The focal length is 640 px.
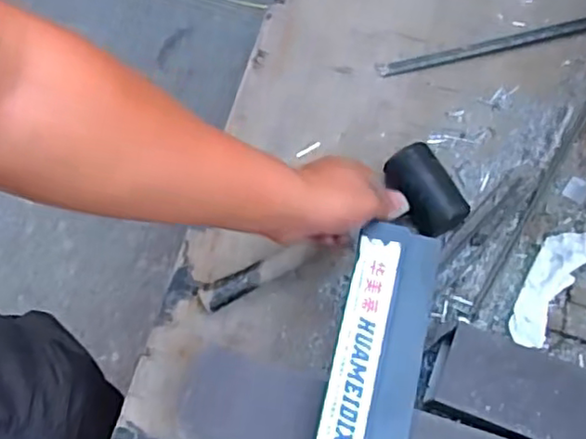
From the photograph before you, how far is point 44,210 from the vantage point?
4.884ft

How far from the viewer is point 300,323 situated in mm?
684

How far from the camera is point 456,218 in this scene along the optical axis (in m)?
0.684

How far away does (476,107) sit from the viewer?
78.9cm

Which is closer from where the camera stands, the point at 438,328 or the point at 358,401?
the point at 358,401

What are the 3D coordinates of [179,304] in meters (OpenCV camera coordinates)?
(-0.122, 0.092, 0.680)

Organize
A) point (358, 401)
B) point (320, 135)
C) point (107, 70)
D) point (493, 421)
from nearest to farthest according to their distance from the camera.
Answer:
1. point (107, 70)
2. point (358, 401)
3. point (493, 421)
4. point (320, 135)

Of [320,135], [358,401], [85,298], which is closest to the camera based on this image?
[358,401]

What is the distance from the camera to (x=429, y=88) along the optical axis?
79.8cm

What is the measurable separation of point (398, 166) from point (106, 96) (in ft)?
1.325

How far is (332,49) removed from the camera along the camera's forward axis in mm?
806

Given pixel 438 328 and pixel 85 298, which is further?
pixel 85 298

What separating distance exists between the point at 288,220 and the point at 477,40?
448mm

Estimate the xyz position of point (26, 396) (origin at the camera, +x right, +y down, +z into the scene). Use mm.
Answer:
(-263, 175, 623)

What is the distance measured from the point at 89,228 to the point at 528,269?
3.465ft

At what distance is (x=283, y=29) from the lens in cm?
81.6

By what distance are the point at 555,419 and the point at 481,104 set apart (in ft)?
1.262

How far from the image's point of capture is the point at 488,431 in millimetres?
574

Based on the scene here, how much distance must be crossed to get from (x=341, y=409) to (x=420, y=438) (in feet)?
0.289

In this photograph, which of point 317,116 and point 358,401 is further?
point 317,116

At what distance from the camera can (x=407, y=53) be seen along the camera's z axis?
2.644 feet

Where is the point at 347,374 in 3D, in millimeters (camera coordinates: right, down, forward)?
(47, 133, 544)

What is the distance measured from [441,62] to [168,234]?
2.742 ft
